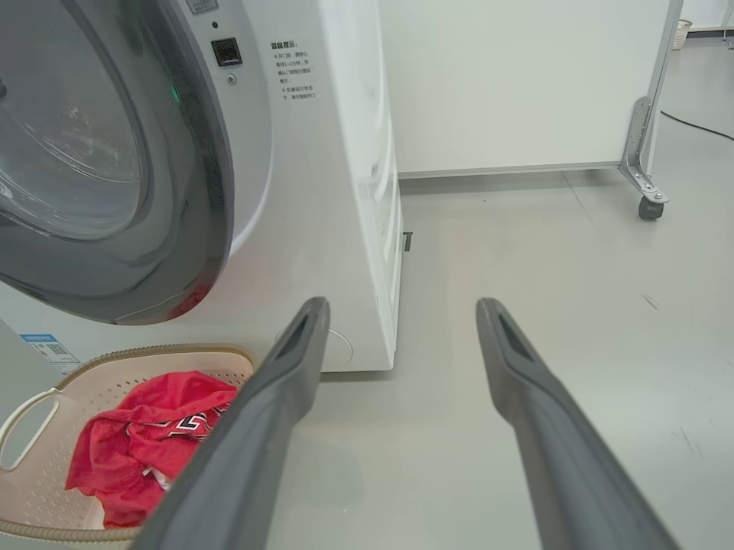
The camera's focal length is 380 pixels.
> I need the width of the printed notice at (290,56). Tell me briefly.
Approximately 3.1 cm.
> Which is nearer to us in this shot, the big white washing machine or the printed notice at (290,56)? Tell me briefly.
the printed notice
